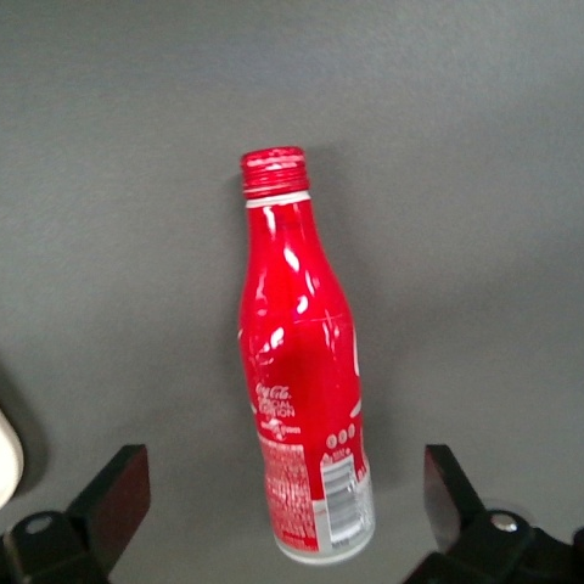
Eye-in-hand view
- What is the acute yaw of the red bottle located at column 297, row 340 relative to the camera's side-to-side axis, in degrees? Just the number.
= 82
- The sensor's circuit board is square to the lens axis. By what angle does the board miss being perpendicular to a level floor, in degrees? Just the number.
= 77
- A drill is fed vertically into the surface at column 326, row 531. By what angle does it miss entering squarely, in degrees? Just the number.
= 3
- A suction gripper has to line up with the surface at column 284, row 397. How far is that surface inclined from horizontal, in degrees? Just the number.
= 17
